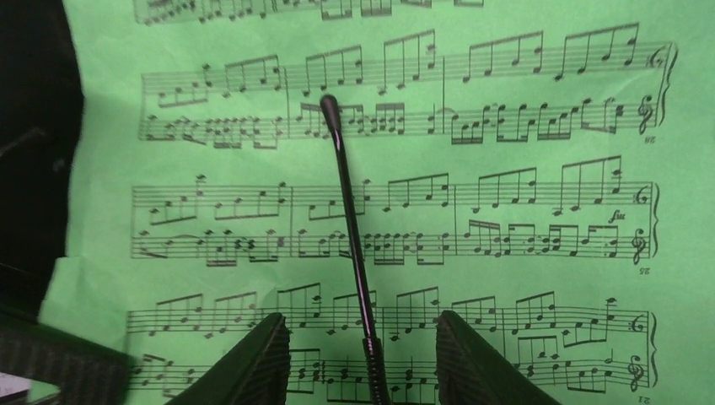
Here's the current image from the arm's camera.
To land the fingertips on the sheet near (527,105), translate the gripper 49 millimetres to the right, 52 millimetres up and 44 millimetres forward.
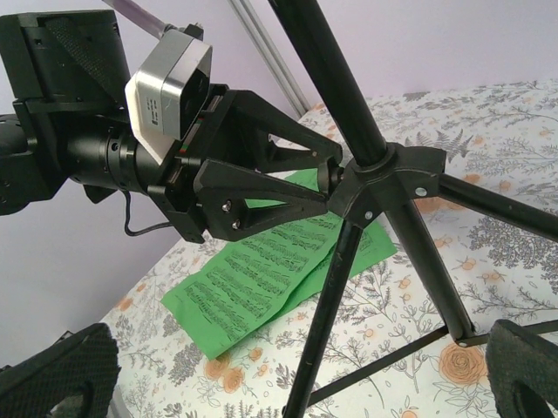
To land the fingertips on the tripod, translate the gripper 47 millimetres to the right, 4 millimetres up and 119 millimetres forward.
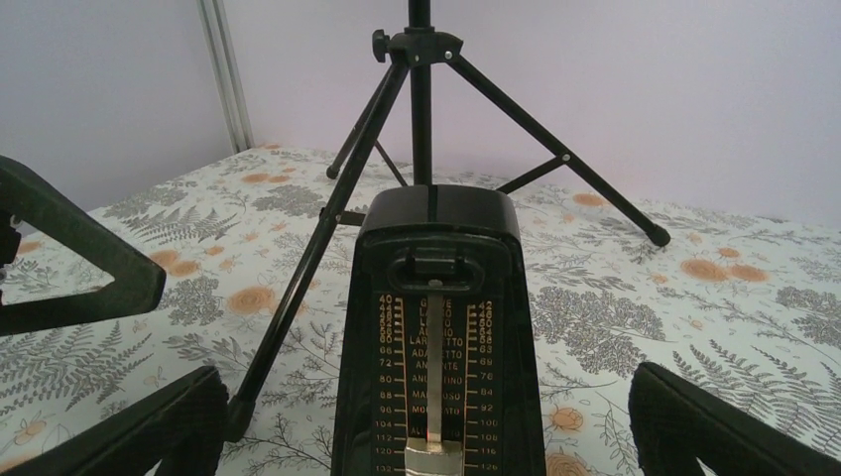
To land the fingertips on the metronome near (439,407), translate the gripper 2 millimetres to the right, 10 millimetres down and 6 millimetres forward.
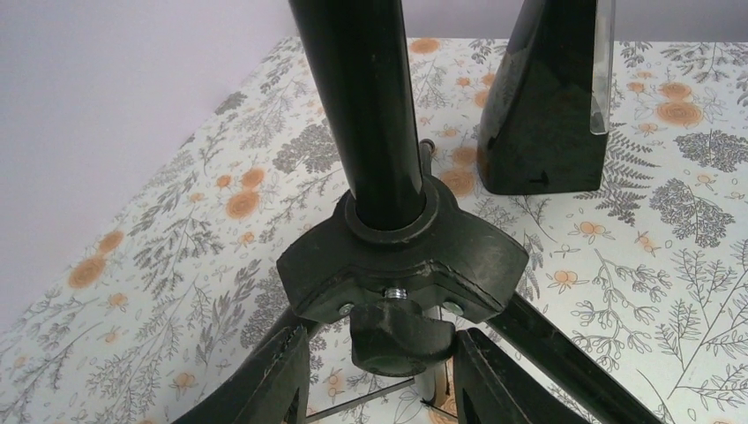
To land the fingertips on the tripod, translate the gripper 4 millimetres to the right, 20 millimetres up and 11 millimetres forward.
